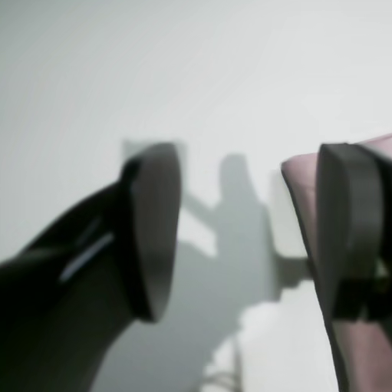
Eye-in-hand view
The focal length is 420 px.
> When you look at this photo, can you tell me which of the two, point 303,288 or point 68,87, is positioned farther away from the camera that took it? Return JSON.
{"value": "point 68,87"}
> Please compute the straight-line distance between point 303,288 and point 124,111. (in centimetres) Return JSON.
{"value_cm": 17.3}
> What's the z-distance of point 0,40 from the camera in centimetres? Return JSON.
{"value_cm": 34.5}
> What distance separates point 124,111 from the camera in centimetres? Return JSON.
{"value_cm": 30.6}
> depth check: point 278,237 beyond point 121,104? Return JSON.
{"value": false}
